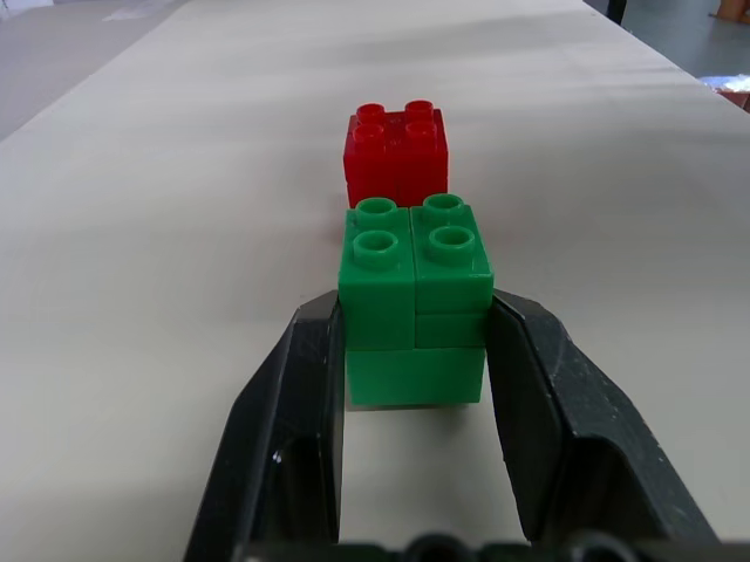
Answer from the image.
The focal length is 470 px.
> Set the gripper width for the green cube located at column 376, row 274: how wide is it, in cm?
1.5
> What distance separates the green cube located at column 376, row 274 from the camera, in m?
0.092
